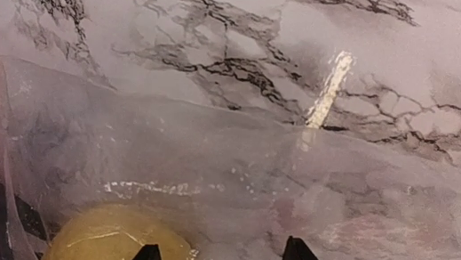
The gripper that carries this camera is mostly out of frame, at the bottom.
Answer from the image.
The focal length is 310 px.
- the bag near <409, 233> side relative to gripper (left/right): Right.
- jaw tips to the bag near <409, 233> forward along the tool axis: 2.0 centimetres.
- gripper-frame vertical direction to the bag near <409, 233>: Down.
